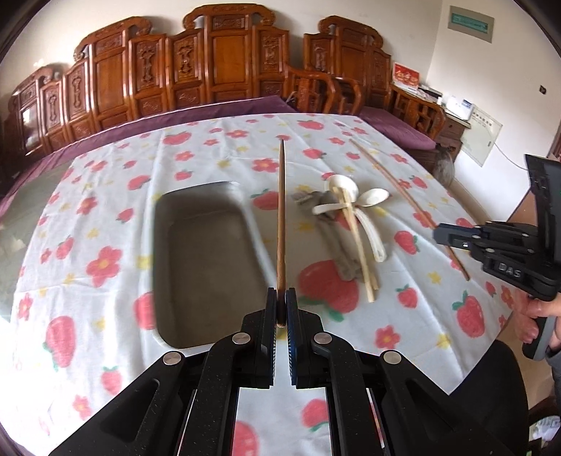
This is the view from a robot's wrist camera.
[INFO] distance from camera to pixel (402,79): 126.0 cm
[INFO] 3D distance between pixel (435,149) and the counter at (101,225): 155.5 cm
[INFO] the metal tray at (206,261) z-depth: 27.0 cm
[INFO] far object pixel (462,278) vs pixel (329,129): pixel (329,129)
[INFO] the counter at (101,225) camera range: 29.4 cm
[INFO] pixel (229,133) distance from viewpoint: 53.0 cm
